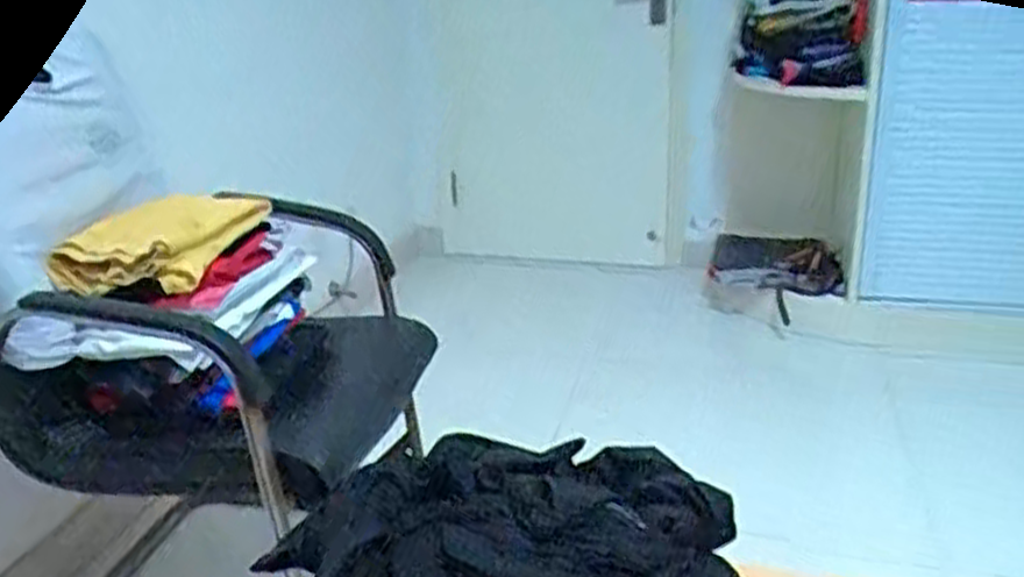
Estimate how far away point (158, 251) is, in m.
1.393
